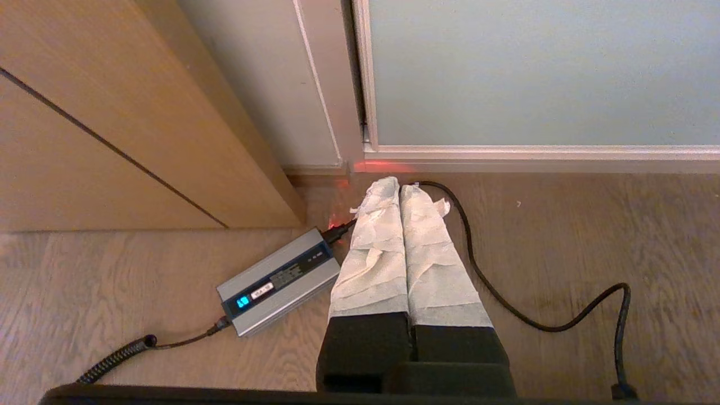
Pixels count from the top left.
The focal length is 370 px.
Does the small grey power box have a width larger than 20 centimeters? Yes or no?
no
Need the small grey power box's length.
approximately 22.0 centimeters
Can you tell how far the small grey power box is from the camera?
approximately 66.6 centimeters
